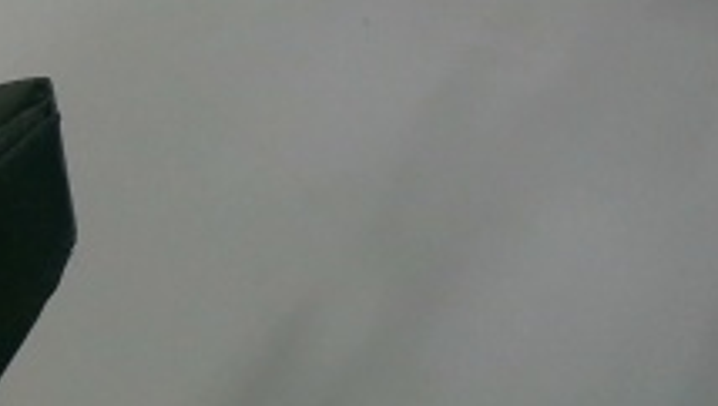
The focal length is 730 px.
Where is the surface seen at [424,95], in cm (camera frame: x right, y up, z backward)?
(1.8, 2.9, -19.6)

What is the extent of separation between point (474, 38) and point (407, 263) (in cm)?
6.9

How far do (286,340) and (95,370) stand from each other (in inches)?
1.69

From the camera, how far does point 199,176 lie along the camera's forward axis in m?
0.187

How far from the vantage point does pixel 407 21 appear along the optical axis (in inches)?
8.07

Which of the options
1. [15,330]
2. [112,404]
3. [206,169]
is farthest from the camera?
[206,169]

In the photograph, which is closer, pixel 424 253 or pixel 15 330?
pixel 15 330

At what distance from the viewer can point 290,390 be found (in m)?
0.167

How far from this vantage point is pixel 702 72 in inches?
7.84

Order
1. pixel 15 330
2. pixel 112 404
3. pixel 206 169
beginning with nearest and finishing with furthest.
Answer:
pixel 15 330 → pixel 112 404 → pixel 206 169

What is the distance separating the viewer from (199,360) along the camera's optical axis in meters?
0.170

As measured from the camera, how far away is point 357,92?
19.6 cm

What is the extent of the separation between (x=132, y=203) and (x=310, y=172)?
0.045 m

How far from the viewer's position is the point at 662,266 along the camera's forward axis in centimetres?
17.8

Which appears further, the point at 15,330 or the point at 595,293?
the point at 595,293

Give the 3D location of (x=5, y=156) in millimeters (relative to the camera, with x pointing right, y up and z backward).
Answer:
(-38, 5, -78)

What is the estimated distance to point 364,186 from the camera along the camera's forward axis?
18.6cm

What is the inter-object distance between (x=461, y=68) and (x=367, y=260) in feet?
0.199

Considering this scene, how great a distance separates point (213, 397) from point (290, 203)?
49mm

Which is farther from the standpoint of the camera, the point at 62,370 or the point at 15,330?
the point at 62,370

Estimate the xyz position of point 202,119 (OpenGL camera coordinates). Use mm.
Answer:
(-41, 22, -193)

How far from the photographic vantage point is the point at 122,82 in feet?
0.646

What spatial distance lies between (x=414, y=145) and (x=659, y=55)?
7.7 cm
